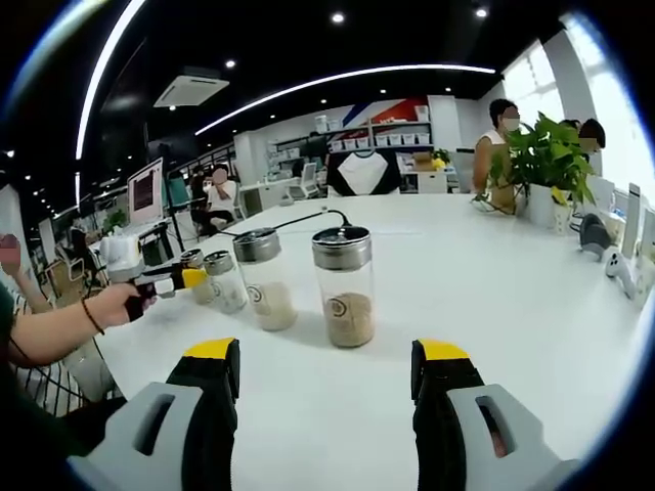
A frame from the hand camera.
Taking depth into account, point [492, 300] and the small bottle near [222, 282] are 383 mm apart.
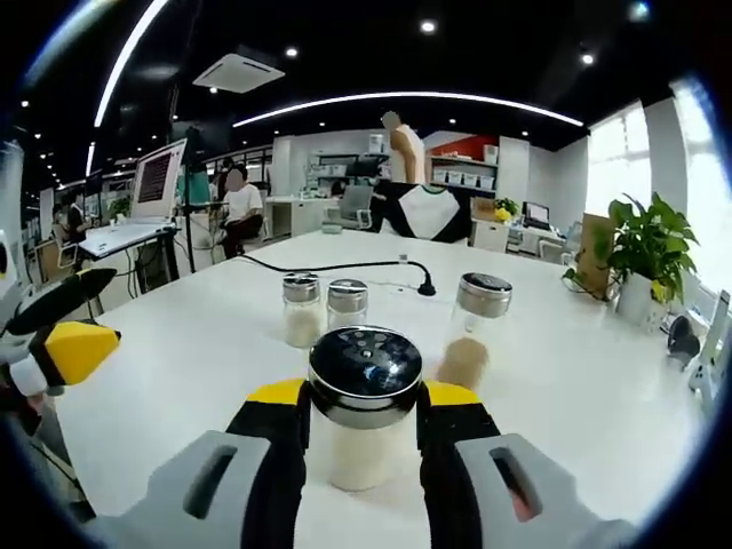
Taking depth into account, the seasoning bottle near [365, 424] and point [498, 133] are 5326 mm apart.
